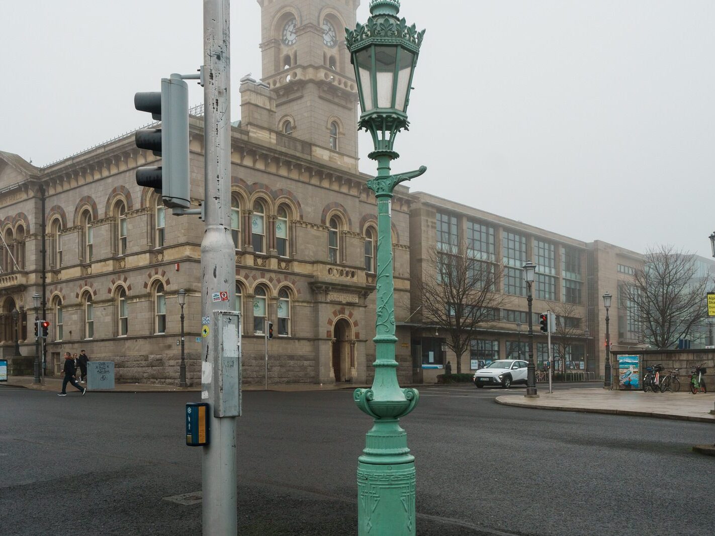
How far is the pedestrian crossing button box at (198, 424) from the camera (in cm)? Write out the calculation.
Edge pixels: (197, 402), (197, 446)
Actual size ≈ 28.8 cm
Size in the image = 446 - 402 = 44 px
Focal length ≈ 730 px
Distance = focal length · actual size / size in the image = 730 · 28.8 / 44 = 477.8 cm
